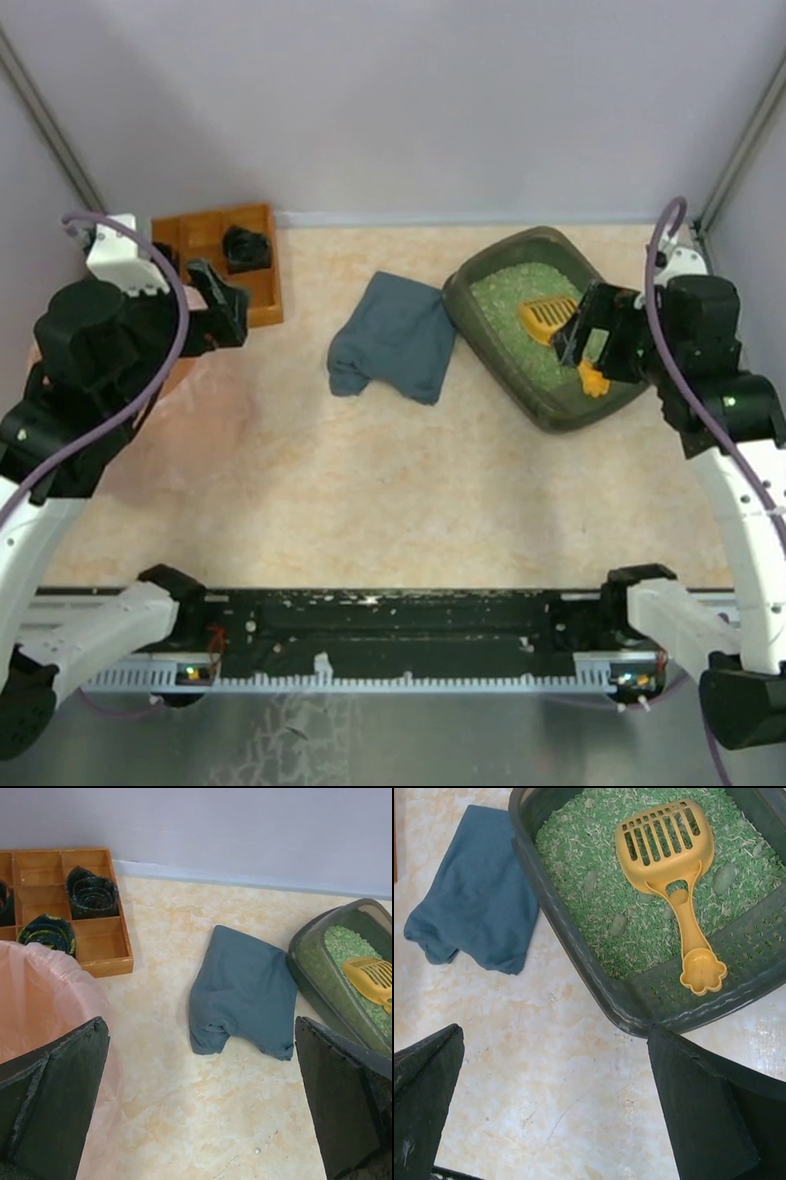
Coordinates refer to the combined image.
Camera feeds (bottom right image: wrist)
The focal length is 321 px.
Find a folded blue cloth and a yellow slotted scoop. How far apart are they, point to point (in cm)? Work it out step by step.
Folded blue cloth: pixel (476, 894), depth ≈ 47.3 cm
Yellow slotted scoop: pixel (663, 845), depth ≈ 35.8 cm
Gap in the image plane ≈ 24.4 cm
Depth gap = 47.3 - 35.8 = 11.5 cm
Distance = √(gap in the image plane² + depth gap²) = √(24.4² + 11.5²) = 27.0 cm
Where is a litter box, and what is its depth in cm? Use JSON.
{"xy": [567, 931], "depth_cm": 34.9}
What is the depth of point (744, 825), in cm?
35.3
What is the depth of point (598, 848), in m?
0.403
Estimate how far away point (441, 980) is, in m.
0.522
